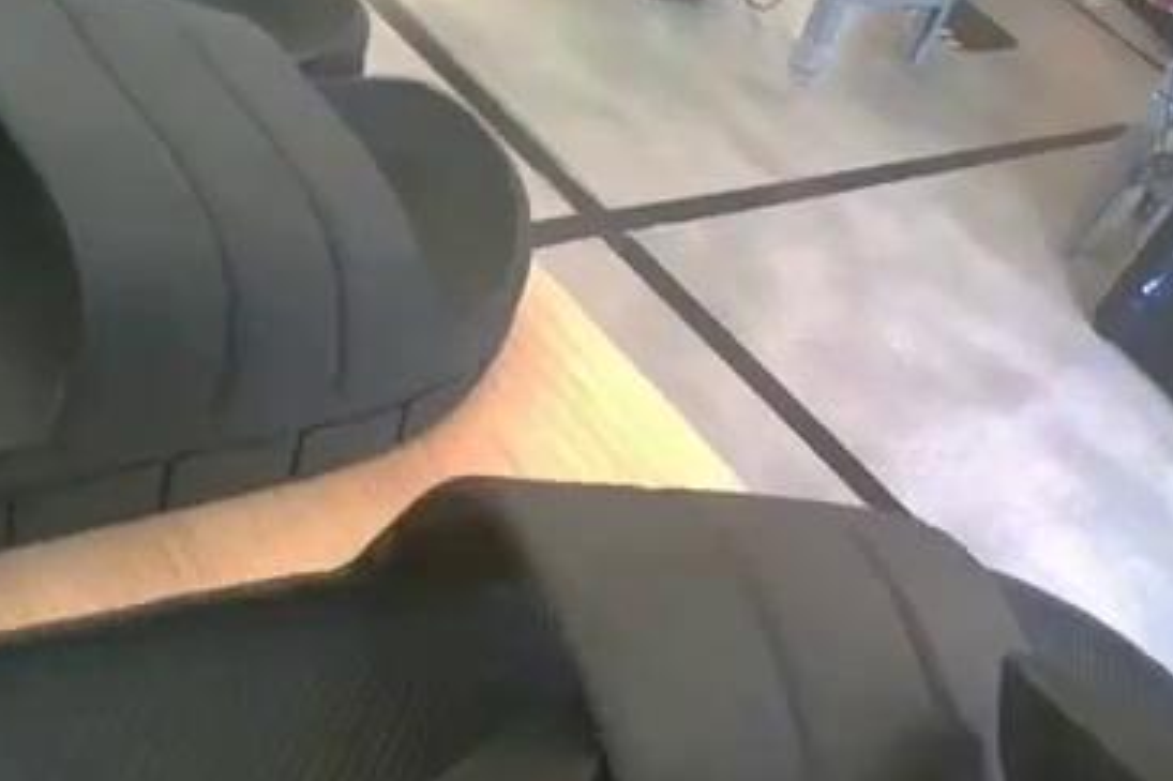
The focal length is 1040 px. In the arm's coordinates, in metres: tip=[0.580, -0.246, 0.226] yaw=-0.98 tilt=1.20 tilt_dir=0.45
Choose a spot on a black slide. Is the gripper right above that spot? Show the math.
Black slide: pixel (737, 702)
Spot straight below the gripper: (833, 709)
Error right in the image ≈ -0.014 m
Error up in the image ≈ -0.008 m
Image right, in the arm's axes = (cos(yaw), sin(yaw)) = (cos(-0.98), sin(-0.98)) = (0.557, -0.830)
Image up, in the arm's axes = (-sin(yaw), cos(yaw)) = (0.830, 0.557)
Move = error right × image right + error up × image up = -0.014 × (0.557, -0.830) + (-0.008) × (0.830, 0.557) = (-0.014, 0.007) m
New position = tip + move = (0.580, -0.246) + (-0.014, 0.007) = (0.566, -0.239) m
Distance to move = √((-0.014)² + 0.007²) = 0.016 m
Lined up (within 0.02 m)? 0.016 < 0.02, so yes
